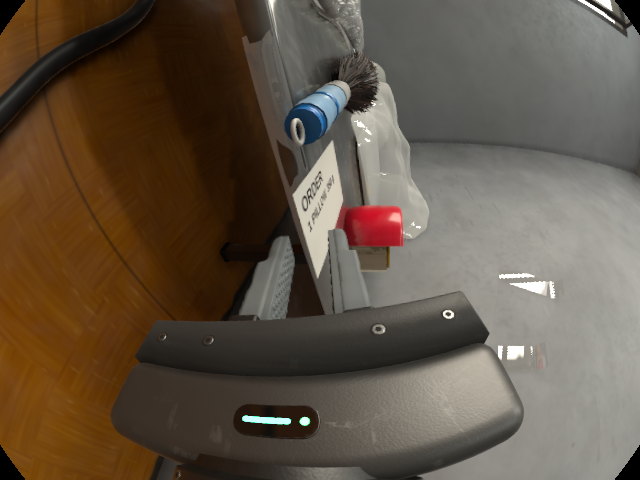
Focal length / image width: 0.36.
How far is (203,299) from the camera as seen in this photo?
14.66 inches

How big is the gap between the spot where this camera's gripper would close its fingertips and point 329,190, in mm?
83

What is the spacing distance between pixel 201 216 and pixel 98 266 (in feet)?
0.689

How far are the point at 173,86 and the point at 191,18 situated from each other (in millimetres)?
182

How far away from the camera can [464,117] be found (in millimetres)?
897

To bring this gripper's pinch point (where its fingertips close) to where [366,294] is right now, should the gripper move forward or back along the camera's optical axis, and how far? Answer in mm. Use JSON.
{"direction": "back", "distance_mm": 65}

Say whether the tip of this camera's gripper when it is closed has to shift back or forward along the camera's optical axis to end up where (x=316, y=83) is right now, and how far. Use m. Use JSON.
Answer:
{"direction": "forward", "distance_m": 0.026}

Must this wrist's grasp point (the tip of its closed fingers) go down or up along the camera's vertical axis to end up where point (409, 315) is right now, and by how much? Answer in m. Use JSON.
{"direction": "down", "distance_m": 0.017}

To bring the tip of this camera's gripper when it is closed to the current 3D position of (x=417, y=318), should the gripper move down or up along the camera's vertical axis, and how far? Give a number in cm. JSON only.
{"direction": "down", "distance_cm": 1.8}

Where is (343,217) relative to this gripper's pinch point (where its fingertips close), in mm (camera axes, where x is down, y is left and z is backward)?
(-31, -35, -126)

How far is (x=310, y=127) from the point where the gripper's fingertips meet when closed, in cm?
7.6

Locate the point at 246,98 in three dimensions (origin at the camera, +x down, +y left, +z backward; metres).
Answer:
(-0.352, 0.183, -0.475)

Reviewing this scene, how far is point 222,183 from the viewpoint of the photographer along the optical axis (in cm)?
42.6

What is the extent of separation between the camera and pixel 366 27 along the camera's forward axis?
73.5 centimetres

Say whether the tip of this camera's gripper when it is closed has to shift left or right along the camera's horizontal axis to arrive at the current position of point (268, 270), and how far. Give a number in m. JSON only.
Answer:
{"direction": "left", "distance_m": 0.020}

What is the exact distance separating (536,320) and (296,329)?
18.55 inches

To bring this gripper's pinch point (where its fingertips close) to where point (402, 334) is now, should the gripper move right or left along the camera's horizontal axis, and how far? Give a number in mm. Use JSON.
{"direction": "right", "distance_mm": 28}

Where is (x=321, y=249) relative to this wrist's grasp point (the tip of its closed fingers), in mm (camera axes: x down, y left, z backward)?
(4, -7, -39)

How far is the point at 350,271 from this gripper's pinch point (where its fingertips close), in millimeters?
54

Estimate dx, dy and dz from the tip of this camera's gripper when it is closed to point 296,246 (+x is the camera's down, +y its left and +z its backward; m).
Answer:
(0.007, 0.034, -0.234)
